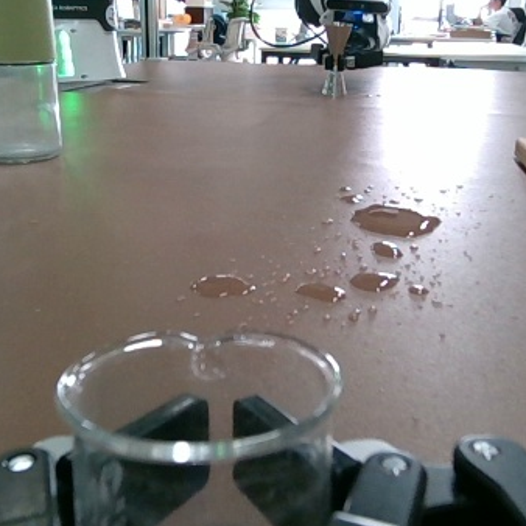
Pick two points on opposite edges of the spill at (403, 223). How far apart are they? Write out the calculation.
True size ≈ 5.2 cm
Edges: (354, 214), (434, 229)
Size in the image = √((434 − 354)² + (229 − 214)²) = 81 px
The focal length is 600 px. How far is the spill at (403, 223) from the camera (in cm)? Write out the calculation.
Depth = focal length × true size ÷ size in the image = 600 × 5.2 ÷ 81 = 38.5 cm
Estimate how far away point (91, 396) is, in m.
0.181
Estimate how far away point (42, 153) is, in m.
0.519
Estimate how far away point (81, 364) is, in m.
0.195
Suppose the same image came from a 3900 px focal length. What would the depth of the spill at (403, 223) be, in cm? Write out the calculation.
Depth = focal length × true size ÷ size in the image = 3900 × 5.2 ÷ 81 = 250.4 cm
